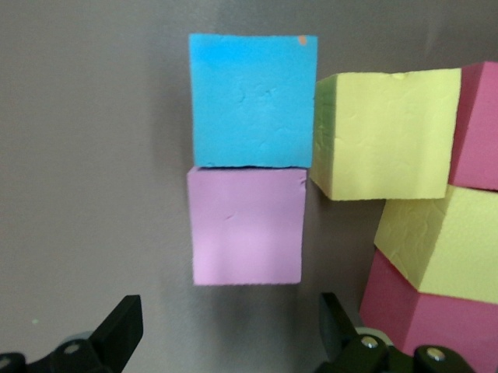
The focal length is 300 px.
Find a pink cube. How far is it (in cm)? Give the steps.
Location: (475, 165)
Endpoints: (473, 64), (473, 187)
Apparent size = 187 − 64 = 123 px
True size ≈ 5.8 cm
Depth = focal length × true size / apparent size = 300 × 5.8 / 123 = 14.1 cm
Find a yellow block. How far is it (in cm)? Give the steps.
Location: (384, 126)
Endpoints: (384, 73), (386, 198)
Apparent size = √((386 − 384)² + (198 − 73)²) = 125 px
True size ≈ 5.9 cm
Depth = focal length × true size / apparent size = 300 × 5.9 / 125 = 14.2 cm
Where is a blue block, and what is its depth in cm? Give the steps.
Location: (253, 81)
Endpoints: (252, 165), (253, 36)
Apparent size = √((253 − 252)² + (165 − 36)²) = 129 px
True size ≈ 5.7 cm
Depth = focal length × true size / apparent size = 300 × 5.7 / 129 = 13.3 cm
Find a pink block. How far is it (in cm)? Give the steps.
Location: (246, 210)
Endpoints: (191, 226), (302, 226)
Apparent size = 302 − 191 = 111 px
True size ≈ 5.4 cm
Depth = focal length × true size / apparent size = 300 × 5.4 / 111 = 14.6 cm
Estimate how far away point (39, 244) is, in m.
0.226
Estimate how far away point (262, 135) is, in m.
0.141
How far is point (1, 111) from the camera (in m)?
0.201
